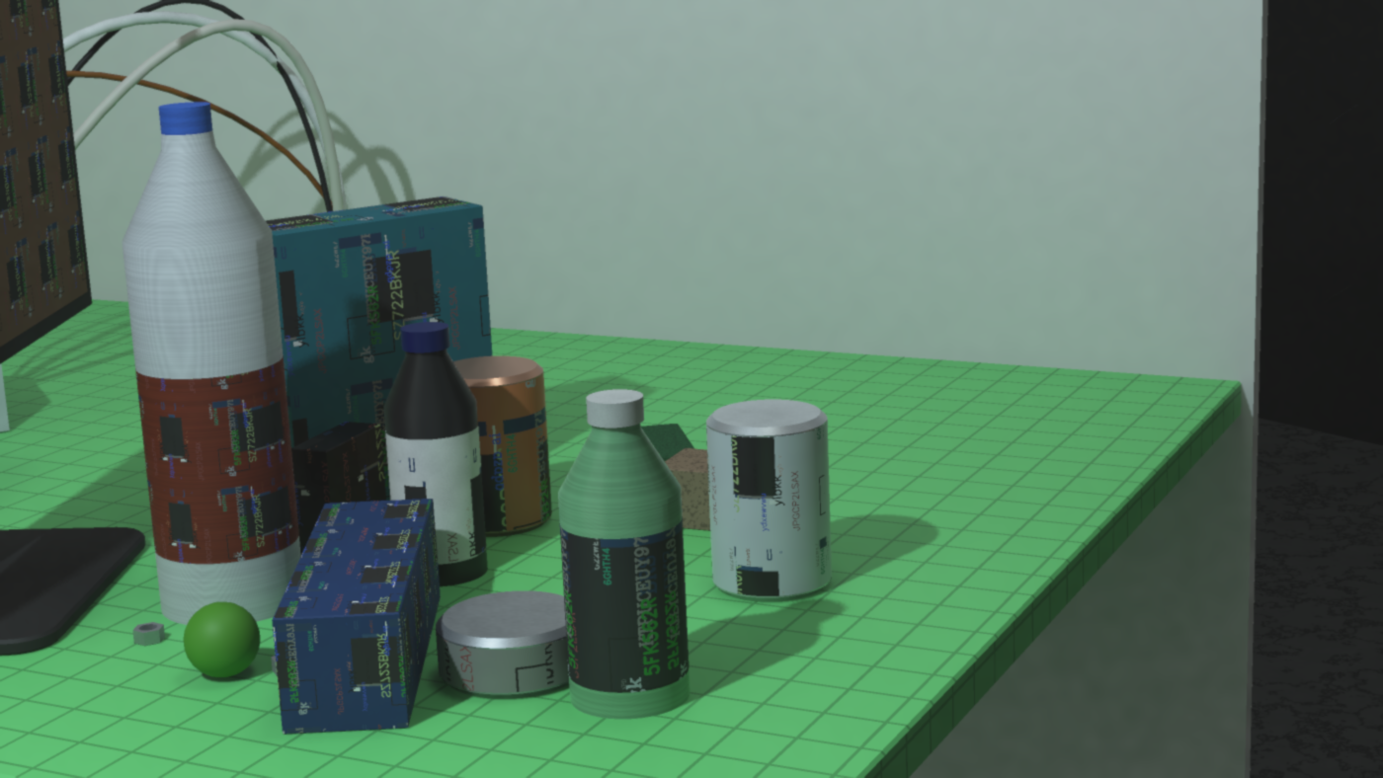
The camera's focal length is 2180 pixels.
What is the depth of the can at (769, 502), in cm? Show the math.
Real size ≈ 12.4 cm
Endpoints: (766, 399), (773, 602)
Size in the image = √((773 - 766)² + (602 - 399)²) = 203 px
Depth = focal length · real size / size in the image = 2180 · 12.4 / 203 = 133.2 cm
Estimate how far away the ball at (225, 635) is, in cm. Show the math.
Real size ≈ 4.2 cm
Endpoints: (194, 666), (249, 612)
Size in the image = √((249 - 194)² + (666 - 612)²) = 77 px
Depth = focal length · real size / size in the image = 2180 · 4.2 / 77 = 118.9 cm
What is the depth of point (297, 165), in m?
1.93
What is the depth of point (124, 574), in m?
1.43
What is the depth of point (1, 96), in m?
1.45
